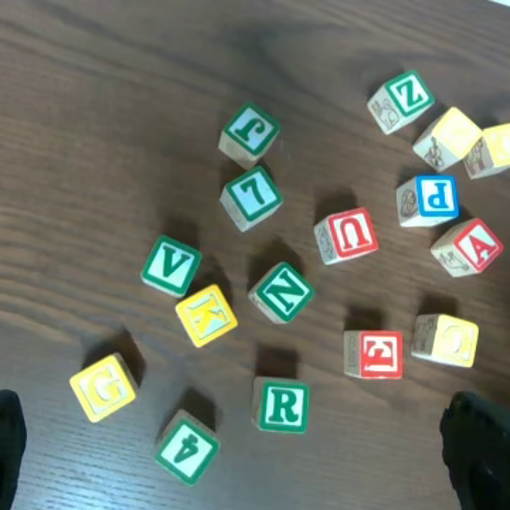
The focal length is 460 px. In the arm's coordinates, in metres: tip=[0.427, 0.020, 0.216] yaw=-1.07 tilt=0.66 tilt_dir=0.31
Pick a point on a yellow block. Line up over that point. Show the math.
Yellow block: pixel (203, 310)
Going straight down, the gripper lands at: (179, 367)
Offset right in the picture ≈ 0.013 m
Offset up in the picture ≈ 0.035 m
Picture right, in the arm's axes = (cos(yaw), sin(yaw)) = (cos(-1.07), sin(-1.07)) = (0.480, -0.877)
Picture up, in the arm's axes = (-sin(yaw), cos(yaw)) = (0.877, 0.480)
Move = offset right · picture right + offset up · picture up = 0.013 · (0.480, -0.877) + 0.035 · (0.877, 0.480) = (0.037, 0.005) m
New position = tip + move = (0.427, 0.020) + (0.037, 0.005) = (0.464, 0.025) m
Distance to move = √(0.037² + 0.005²) = 0.037 m
Lined up already (within 0.02 m)? 0.037 ≥ 0.02, so no
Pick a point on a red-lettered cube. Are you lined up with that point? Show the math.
Red-lettered cube: pixel (344, 231)
Going straight down, the gripper lands at: (179, 367)
Offset right in the picture ≈ 0.106 m
Offset up in the picture ≈ 0.090 m
Picture right, in the arm's axes = (cos(yaw), sin(yaw)) = (cos(-1.07), sin(-1.07)) = (0.480, -0.877)
Picture up, in the arm's axes = (-sin(yaw), cos(yaw)) = (0.877, 0.480)
Move = offset right · picture right + offset up · picture up = 0.106 · (0.480, -0.877) + 0.090 · (0.877, 0.480) = (0.130, -0.050) m
New position = tip + move = (0.427, 0.020) + (0.130, -0.050) = (0.557, -0.030) m
Distance to move = √(0.130² + (-0.050)²) = 0.139 m
Lined up (within 0.02 m)? 0.139 ≥ 0.02, so no
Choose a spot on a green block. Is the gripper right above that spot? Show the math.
Green block: pixel (174, 259)
Going straight down, the gripper lands at: (179, 367)
Offset right in the picture ≈ -0.006 m
Offset up in the picture ≈ 0.067 m
Picture right, in the arm's axes = (cos(yaw), sin(yaw)) = (cos(-1.07), sin(-1.07)) = (0.480, -0.877)
Picture up, in the arm's axes = (-sin(yaw), cos(yaw)) = (0.877, 0.480)
Move = offset right · picture right + offset up · picture up = -0.006 · (0.480, -0.877) + 0.067 · (0.877, 0.480) = (0.056, 0.037) m
New position = tip + move = (0.427, 0.020) + (0.056, 0.037) = (0.483, 0.057) m
Distance to move = √(0.056² + 0.037²) = 0.067 m
Lined up (within 0.02 m)? 0.067 ≥ 0.02, so no
